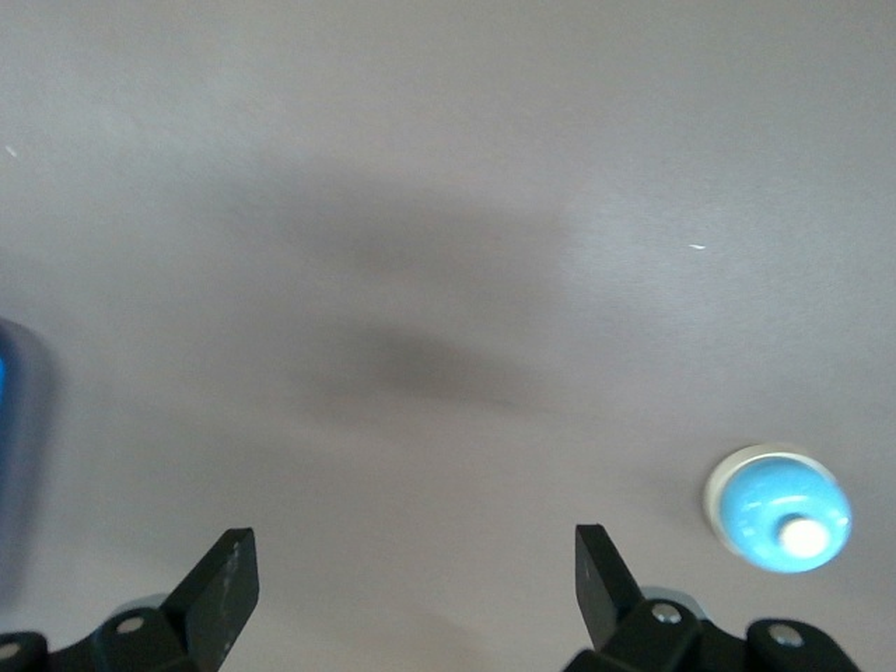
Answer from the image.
Along the gripper's pointing direction, would the pale blue dome bell at pixel (776, 507) lie beyond a 74 millimeters advance? Yes or no?

Yes

Tell me which way, left or right, the TCP should go for the pale blue dome bell at pixel (776, 507).

Right

